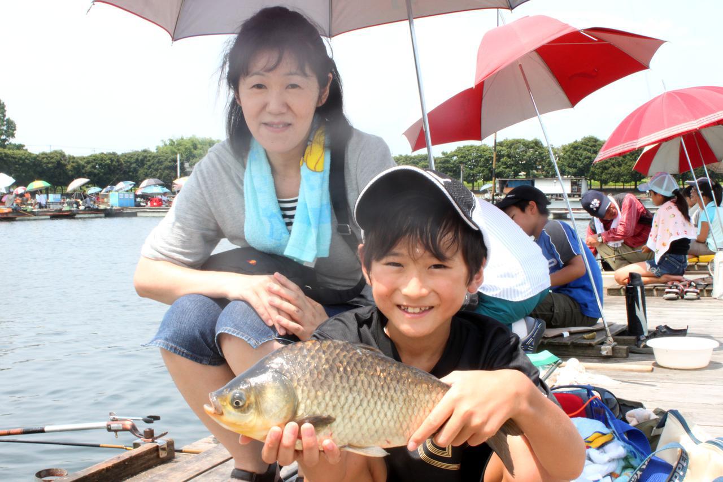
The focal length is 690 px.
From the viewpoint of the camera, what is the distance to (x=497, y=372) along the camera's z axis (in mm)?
1806

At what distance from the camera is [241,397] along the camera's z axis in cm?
155

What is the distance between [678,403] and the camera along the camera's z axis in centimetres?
412

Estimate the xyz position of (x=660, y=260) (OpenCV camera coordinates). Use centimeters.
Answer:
(411, 27, 948)

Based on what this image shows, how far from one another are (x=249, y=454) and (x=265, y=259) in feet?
2.37

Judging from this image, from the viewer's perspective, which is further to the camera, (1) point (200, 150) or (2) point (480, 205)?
(2) point (480, 205)

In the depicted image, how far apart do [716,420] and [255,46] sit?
3116 mm

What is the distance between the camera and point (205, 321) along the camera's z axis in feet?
7.79

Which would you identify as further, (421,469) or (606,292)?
(606,292)

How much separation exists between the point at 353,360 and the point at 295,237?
92 cm

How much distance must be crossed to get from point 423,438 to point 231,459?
1.94m

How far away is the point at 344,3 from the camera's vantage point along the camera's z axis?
3.68 meters

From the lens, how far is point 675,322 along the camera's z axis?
7230 mm

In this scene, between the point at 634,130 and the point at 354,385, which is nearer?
the point at 354,385

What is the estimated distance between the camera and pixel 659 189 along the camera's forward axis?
10.5 meters

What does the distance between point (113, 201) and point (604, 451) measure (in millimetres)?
81160

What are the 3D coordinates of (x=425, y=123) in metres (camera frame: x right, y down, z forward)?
(0.38, -0.71, 4.15)

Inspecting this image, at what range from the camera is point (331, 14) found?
3719 millimetres

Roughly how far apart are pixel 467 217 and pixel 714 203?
9.92 metres

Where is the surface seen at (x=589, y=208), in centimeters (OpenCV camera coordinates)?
(350, -49, 1053)

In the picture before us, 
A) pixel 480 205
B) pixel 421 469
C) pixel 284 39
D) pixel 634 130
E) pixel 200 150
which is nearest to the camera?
pixel 421 469

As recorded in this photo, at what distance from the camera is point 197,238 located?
8.77ft

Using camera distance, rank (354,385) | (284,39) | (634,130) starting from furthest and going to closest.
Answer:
(634,130)
(284,39)
(354,385)
